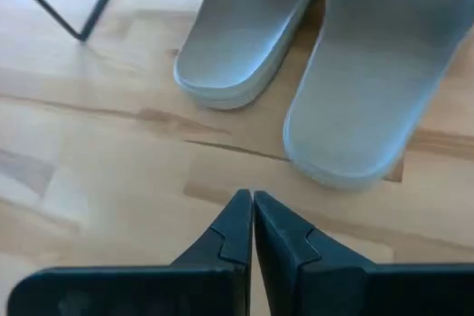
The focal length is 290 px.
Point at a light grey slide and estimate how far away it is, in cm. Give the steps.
Position in the image: (393, 32)
Edge pixels: (318, 39), (428, 101)
Size in the image = √((428 - 318)² + (101 - 39)²) = 126 px
Real size ≈ 8.9 cm
Depth = focal length × real size / size in the image = 290 × 8.9 / 126 = 20.5 cm
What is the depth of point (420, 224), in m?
0.193
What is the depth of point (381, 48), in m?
0.213
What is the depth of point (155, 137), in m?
0.257
